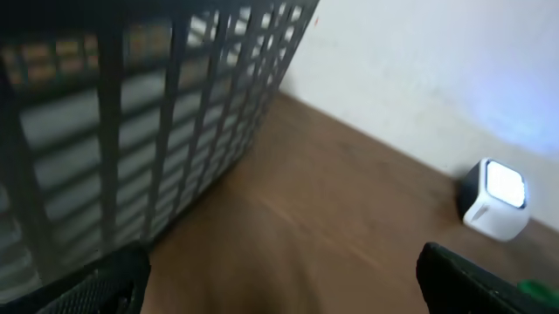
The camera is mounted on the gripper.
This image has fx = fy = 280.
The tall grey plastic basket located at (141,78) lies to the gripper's left.
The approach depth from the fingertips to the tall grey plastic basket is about 5 centimeters.
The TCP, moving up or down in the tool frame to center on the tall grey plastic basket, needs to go 5 centimeters up.
